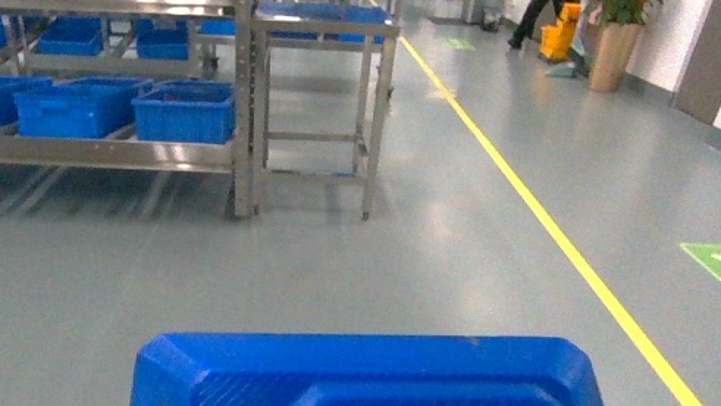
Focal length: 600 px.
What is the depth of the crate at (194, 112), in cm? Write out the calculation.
Actual size ~ 36.1 cm
Edge pixels: (135, 112), (234, 112)
Size in the image = 234 - 135 = 99 px
Depth = focal length * actual size / size in the image = 600 * 36.1 / 99 = 218.8 cm
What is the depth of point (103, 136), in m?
2.289
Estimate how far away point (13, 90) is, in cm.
247.2
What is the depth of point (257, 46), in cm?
217.2
